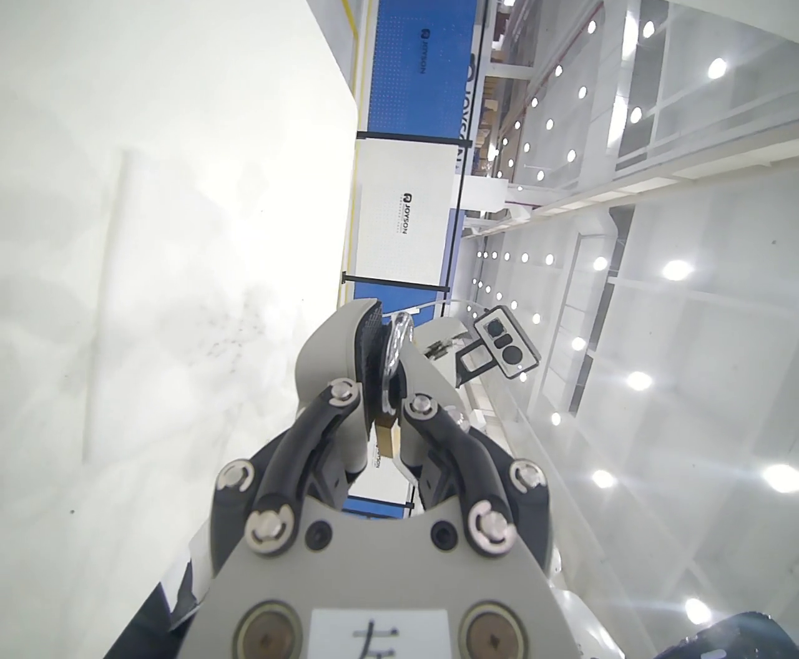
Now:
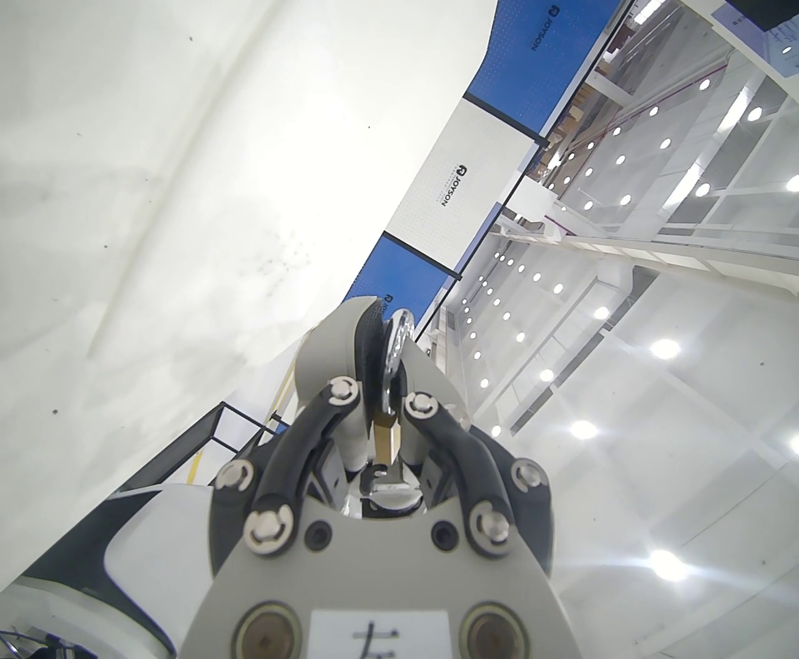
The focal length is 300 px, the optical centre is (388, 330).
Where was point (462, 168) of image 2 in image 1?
[407, 196]
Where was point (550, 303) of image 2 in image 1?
[548, 275]
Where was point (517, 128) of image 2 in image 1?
[437, 142]
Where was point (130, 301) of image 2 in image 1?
[96, 402]
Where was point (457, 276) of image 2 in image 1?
[444, 288]
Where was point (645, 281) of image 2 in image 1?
[626, 217]
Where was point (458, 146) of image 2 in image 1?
[393, 178]
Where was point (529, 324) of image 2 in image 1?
[538, 303]
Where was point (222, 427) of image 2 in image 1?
hidden
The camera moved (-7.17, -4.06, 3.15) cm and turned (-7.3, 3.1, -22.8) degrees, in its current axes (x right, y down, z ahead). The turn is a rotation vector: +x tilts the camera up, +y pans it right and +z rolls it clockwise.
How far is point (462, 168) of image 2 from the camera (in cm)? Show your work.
In image 1: (407, 196)
Lens distortion: small
Corrected for the turn = (407, 196) rotated by (7.3, -3.1, 22.8) degrees = (453, 165)
Disparity in x = 453 − 462 = -9 px, too small to triangulate
Depth by eye ≈ 286.5 cm
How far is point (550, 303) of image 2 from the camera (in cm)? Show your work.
In image 1: (548, 275)
Lens distortion: small
Corrected for the turn = (548, 275) rotated by (7.3, -3.1, 22.8) degrees = (547, 301)
Disparity in x = 547 − 550 = -3 px, too small to triangulate
Depth by eye ≈ 965.7 cm
